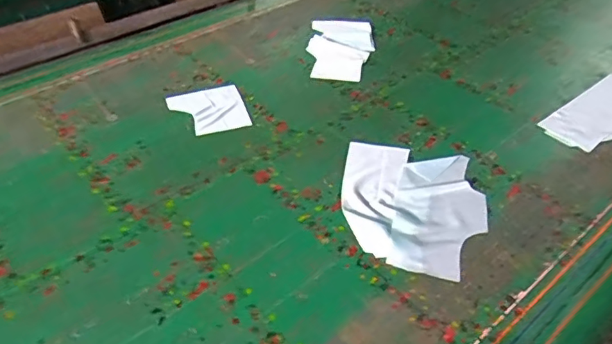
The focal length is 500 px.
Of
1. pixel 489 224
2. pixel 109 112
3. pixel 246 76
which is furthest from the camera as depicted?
pixel 246 76

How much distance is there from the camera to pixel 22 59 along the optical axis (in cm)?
121.9

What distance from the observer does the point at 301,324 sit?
2.237 ft

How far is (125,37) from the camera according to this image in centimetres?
133.1

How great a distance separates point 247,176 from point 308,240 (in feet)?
0.591

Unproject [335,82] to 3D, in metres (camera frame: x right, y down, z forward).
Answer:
(0.065, -0.200, 1.127)

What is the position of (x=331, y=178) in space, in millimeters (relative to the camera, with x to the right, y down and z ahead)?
(46, 12, 900)

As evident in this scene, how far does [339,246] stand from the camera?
784 mm

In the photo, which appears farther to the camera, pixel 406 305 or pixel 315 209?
pixel 315 209

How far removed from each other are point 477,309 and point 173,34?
0.983 metres

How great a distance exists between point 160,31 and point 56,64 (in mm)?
264

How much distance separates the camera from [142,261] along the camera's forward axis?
2.497 ft

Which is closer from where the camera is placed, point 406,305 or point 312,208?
point 406,305

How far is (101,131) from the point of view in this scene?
0.990 m

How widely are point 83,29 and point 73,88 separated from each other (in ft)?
0.907

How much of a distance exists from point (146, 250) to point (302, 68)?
1.907 ft

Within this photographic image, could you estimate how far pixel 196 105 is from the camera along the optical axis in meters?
1.057

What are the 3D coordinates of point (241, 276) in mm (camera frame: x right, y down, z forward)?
(-95, 153, 740)

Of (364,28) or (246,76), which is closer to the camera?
(246,76)

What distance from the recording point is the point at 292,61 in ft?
3.880

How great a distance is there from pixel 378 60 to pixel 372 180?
42.2 cm

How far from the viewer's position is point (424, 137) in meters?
0.973

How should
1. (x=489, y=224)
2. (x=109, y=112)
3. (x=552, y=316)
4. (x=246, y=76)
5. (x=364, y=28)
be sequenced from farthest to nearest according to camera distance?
(x=364, y=28) → (x=246, y=76) → (x=109, y=112) → (x=489, y=224) → (x=552, y=316)
